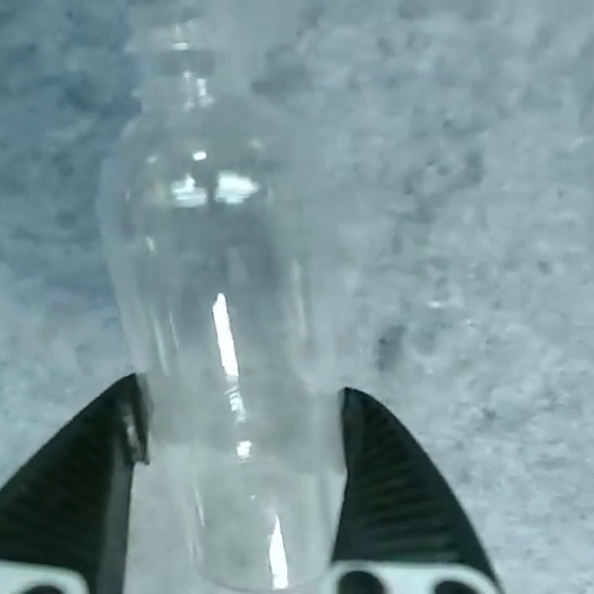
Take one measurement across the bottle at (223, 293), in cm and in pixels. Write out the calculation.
Real size ≈ 4.8 cm
Edges: (120, 311), (320, 278)
Size in the image = sqrt((320 - 120)^2 + (311 - 278)^2) = 203 px
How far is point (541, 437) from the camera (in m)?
0.139
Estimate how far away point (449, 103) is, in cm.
10.5
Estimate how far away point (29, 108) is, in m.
0.114
